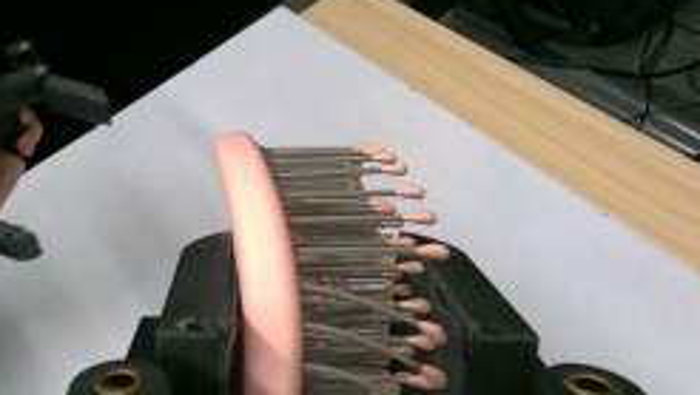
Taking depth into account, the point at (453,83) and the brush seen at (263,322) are 22.1 in apart.
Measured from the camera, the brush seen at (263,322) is 3.1 in away.
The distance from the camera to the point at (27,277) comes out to 19.8 in.
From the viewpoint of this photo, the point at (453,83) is 24.2 in away.
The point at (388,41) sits 26.2 in from the camera.
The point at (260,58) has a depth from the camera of 25.2 in.
